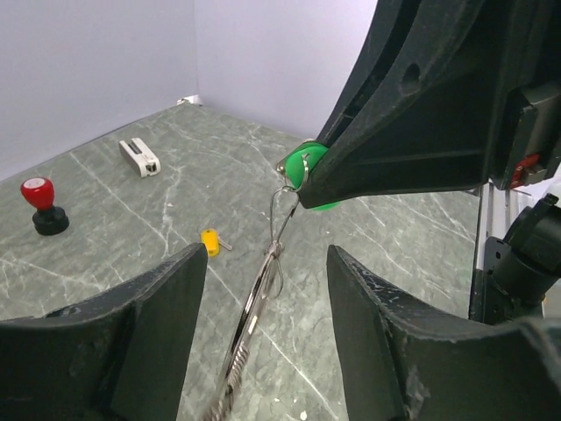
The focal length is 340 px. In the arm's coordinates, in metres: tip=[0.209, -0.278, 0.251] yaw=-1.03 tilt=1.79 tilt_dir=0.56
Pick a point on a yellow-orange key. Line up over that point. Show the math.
Yellow-orange key: at (211, 234)
Spot straight below the gripper: below the image
Offset right in the image ≈ -0.087 m
Offset up in the image ≈ 0.262 m
Image right, in the arm's axes = (cos(yaw), sin(yaw)) = (cos(-1.03), sin(-1.03)) = (0.515, -0.857)
Image up, in the arm's axes = (-sin(yaw), cos(yaw)) = (0.857, 0.515)
Move = offset right · image right + offset up · image up = -0.087 · (0.515, -0.857) + 0.262 · (0.857, 0.515) = (0.180, 0.209) m
Goal = tip + move = (0.209, -0.278) + (0.180, 0.209) = (0.389, -0.069) m
Distance to move = √(0.180² + 0.209²) = 0.276 m
Lined up before the move (within 0.02 m)? 0.276 ≥ 0.02, so no
